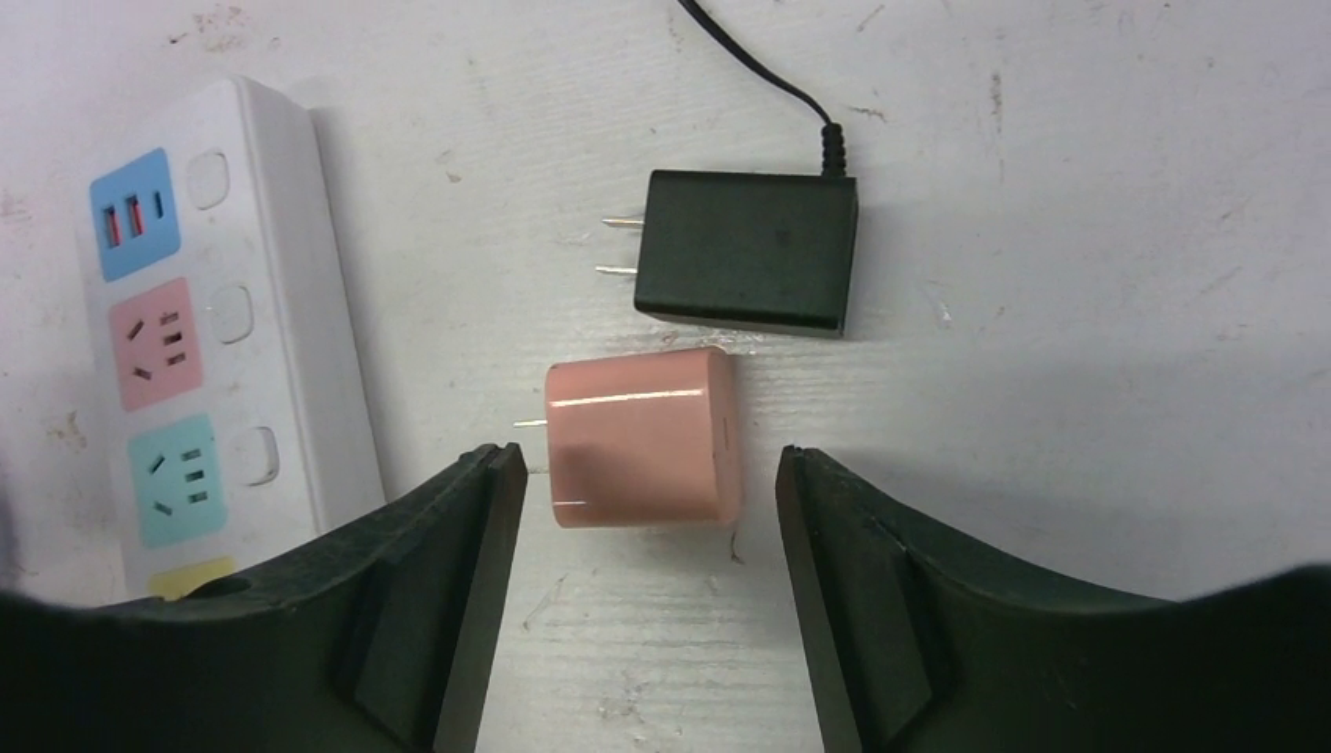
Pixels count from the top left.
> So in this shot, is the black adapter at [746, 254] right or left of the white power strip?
right
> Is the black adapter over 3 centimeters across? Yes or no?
yes
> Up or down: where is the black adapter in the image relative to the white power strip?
up
